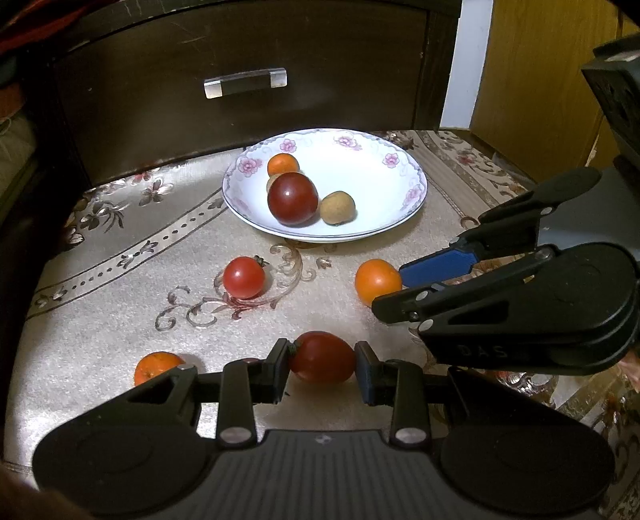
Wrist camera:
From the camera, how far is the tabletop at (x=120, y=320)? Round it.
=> 18 centimeters.
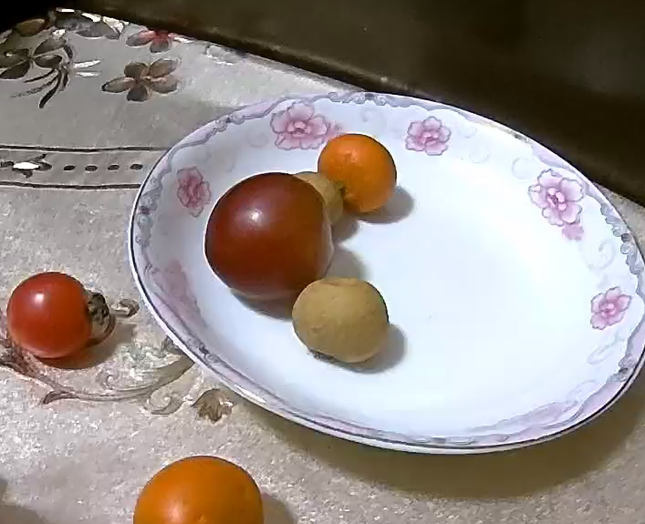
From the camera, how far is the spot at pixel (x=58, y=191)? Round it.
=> 27 centimeters.
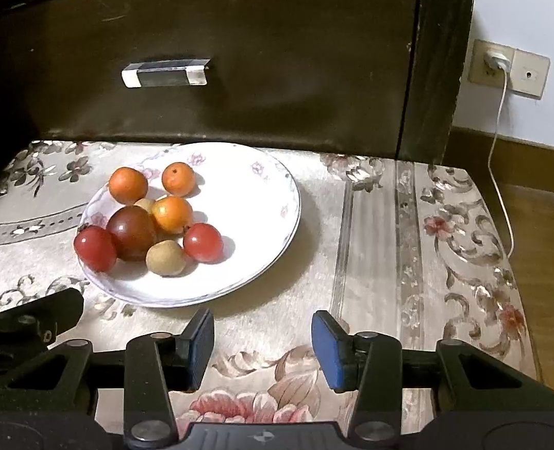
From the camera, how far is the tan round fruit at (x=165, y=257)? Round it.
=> 26 centimeters.
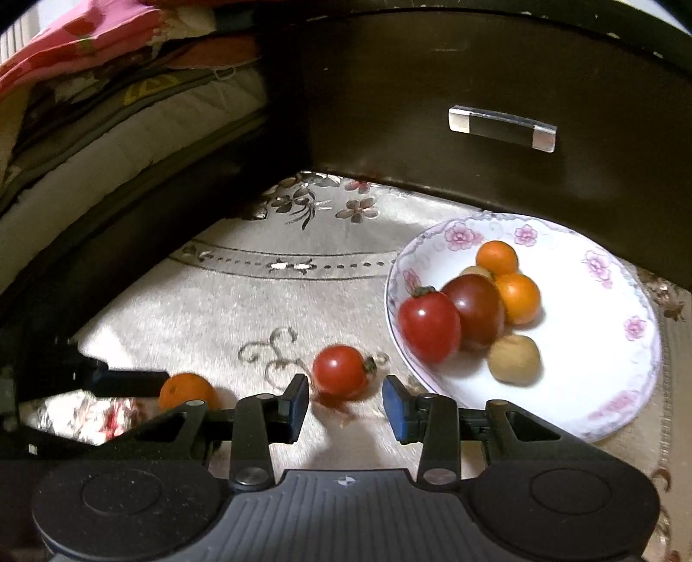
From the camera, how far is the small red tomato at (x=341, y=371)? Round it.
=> 16 centimeters.
